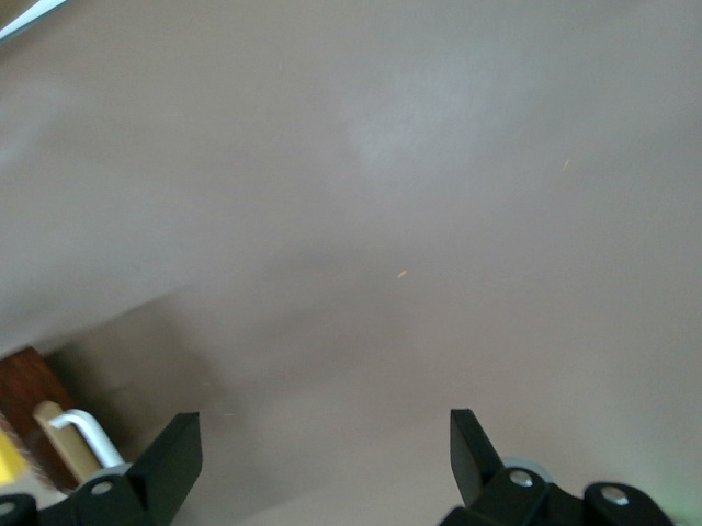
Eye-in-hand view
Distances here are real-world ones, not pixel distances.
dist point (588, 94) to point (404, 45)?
approx 9.2 in
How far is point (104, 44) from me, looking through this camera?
Estimated at 20.3 in.
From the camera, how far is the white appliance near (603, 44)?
I can't find the white appliance in this picture.
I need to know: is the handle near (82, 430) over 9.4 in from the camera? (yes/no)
Yes.
